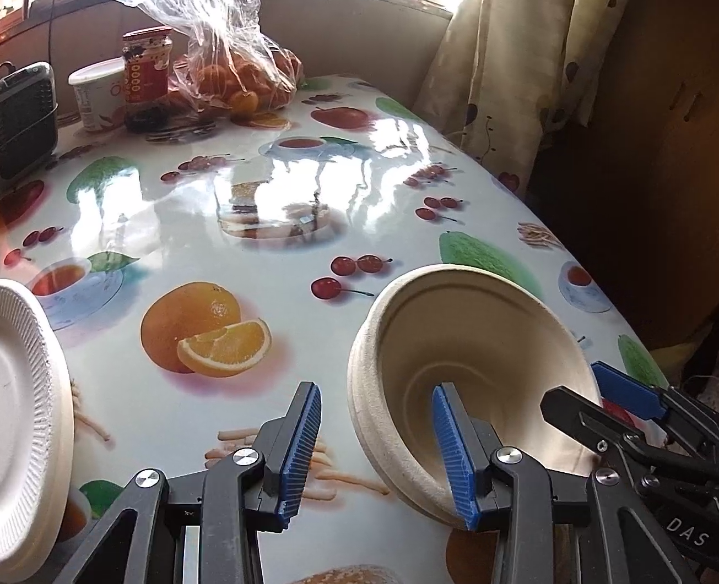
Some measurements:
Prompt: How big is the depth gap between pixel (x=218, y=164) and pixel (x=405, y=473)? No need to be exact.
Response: 20 centimeters.

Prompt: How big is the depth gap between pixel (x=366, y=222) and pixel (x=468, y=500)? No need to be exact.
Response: 22 centimeters.

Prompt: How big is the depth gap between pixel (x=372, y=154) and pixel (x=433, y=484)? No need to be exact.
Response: 28 centimeters.

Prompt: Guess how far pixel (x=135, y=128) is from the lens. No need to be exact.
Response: 33 centimeters.

